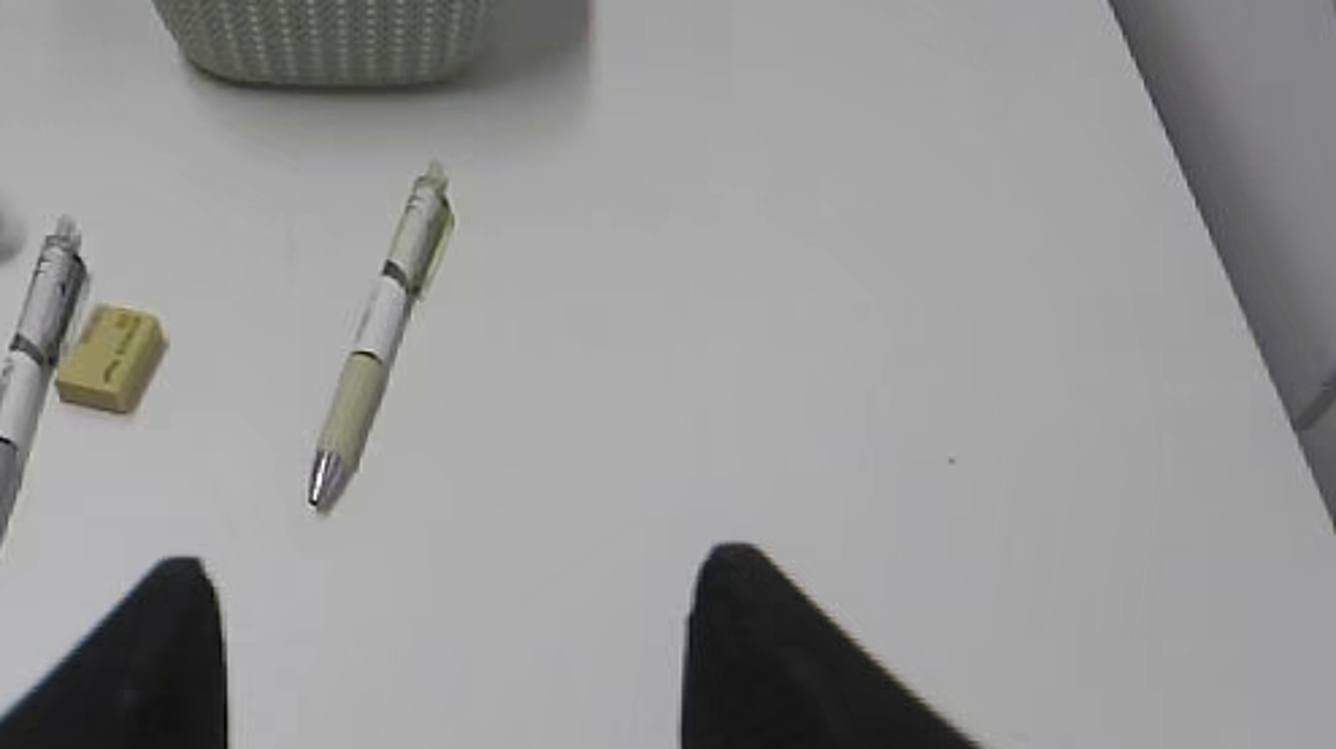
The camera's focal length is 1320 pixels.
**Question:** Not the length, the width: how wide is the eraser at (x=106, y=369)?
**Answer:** 2.4 cm

